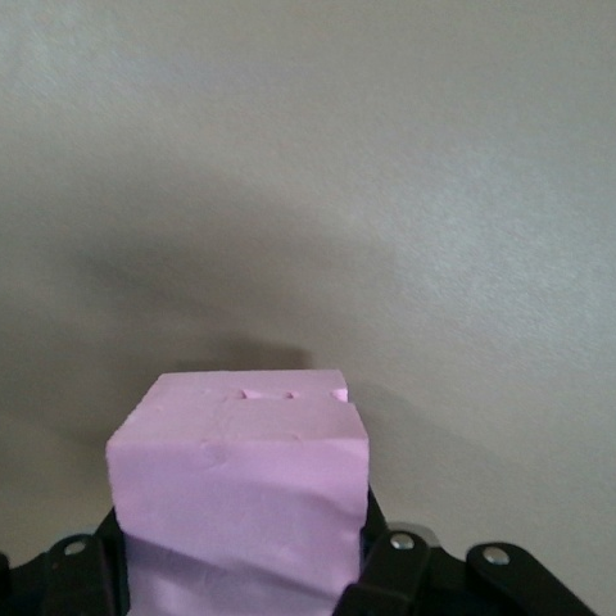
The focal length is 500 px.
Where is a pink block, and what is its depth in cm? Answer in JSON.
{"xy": [239, 469], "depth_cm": 11.3}
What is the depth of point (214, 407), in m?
0.133
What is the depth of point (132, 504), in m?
0.115
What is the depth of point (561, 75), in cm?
17.6
